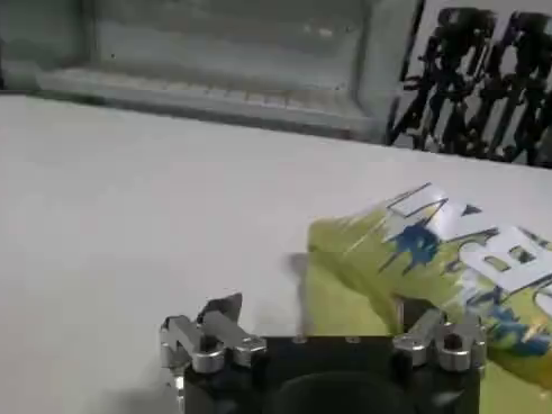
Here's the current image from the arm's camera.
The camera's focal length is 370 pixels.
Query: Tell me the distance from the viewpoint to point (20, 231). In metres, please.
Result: 0.288
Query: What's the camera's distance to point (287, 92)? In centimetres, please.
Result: 120.5
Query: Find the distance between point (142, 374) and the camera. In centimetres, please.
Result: 19.1
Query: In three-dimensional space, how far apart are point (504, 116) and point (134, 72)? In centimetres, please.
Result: 120.0
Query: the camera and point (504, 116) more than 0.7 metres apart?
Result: Yes
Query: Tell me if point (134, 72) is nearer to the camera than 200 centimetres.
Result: Yes
